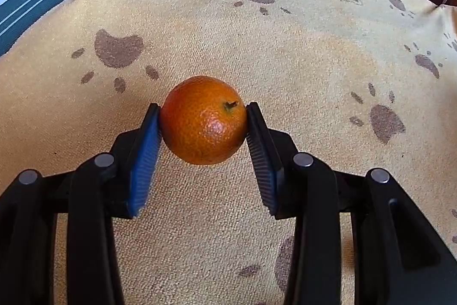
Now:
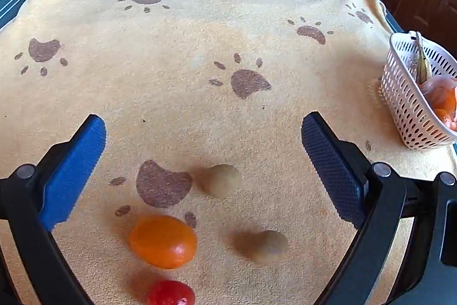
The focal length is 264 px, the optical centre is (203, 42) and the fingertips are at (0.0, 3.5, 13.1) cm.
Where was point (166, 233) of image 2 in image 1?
out of view
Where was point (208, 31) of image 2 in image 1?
[340, 50]
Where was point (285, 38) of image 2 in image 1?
[409, 68]
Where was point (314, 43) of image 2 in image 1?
[432, 77]
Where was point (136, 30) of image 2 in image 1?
[256, 37]
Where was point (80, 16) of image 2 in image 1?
[173, 7]
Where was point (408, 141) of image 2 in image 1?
out of view
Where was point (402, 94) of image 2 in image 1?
out of view
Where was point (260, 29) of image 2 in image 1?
[385, 54]
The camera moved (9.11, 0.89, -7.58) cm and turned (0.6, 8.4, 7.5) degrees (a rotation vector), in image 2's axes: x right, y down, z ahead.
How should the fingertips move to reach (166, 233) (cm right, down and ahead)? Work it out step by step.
In image 1: out of view, so can't triangulate
Depth by eye ≈ 12.8 cm
Right of the camera ≈ -2.3 cm
Down from the camera ≈ 11.6 cm
Offset = (right, down, depth) − fingertips = (-2.3, 11.6, 12.8) − (0.0, 3.5, 13.1) = (-2.3, 8.1, -0.3) cm
Between the fingers? no
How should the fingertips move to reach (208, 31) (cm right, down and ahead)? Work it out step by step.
In image 1: (340, 50)
Lens distortion: too large to triangulate
Depth by eye ≈ 32.7 cm
Right of the camera = (x − centre x) × depth ÷ focal length = (208 − 203) × 32.7 ÷ 264 = 0.6 cm
Down from the camera = (y − centre y) × depth ÷ focal length = (31 − 42) × 32.7 ÷ 264 = -1.4 cm
Offset = (right, down, depth) − fingertips = (0.6, -1.4, 32.7) − (0.0, 3.5, 13.1) = (0.6, -4.9, 19.6) cm
Between the fingers? no
